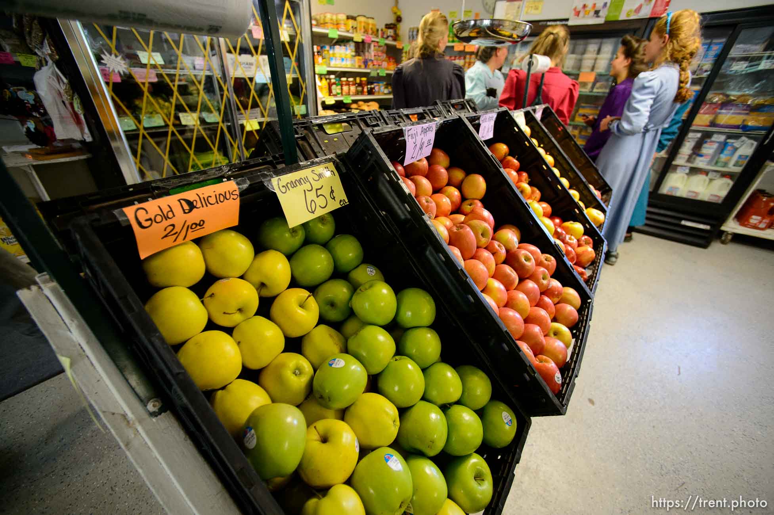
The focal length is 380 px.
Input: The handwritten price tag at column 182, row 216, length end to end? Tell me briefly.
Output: Lengthwise, the handwritten price tag at column 182, row 216 comes in at around 0.139 m.
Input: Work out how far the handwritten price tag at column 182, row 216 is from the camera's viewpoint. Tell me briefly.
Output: Measured from the camera, the handwritten price tag at column 182, row 216 is 0.486 m away.
